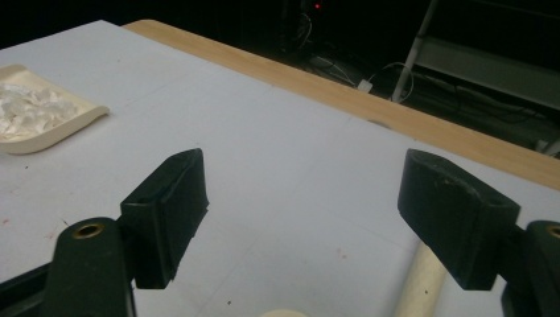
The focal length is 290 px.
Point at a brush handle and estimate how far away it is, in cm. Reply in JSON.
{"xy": [423, 283], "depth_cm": 21.5}
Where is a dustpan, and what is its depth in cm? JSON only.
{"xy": [40, 115], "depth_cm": 29.9}
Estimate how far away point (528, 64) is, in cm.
124.3
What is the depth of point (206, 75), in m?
0.418
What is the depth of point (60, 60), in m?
0.426
